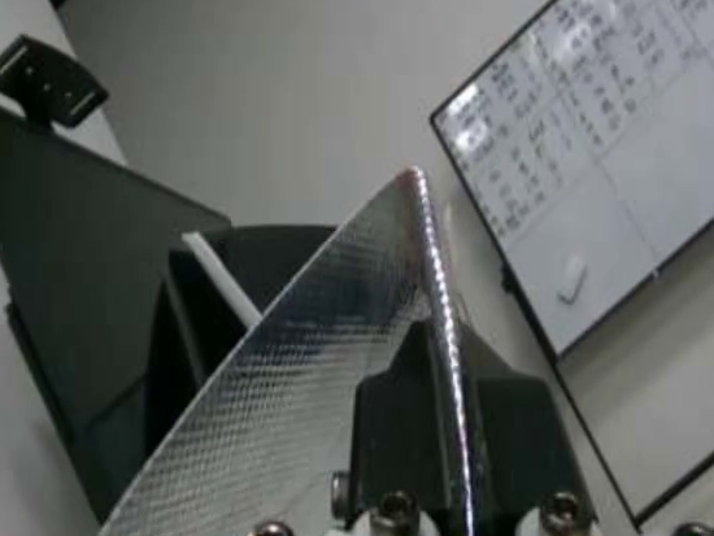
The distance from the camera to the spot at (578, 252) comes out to 2.45 m.
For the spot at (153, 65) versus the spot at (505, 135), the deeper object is the spot at (153, 65).
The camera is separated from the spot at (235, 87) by 2.95 m.
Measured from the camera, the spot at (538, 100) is 2.50 m away.
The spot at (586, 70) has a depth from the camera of 2.47 m.
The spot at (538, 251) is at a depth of 2.48 m.
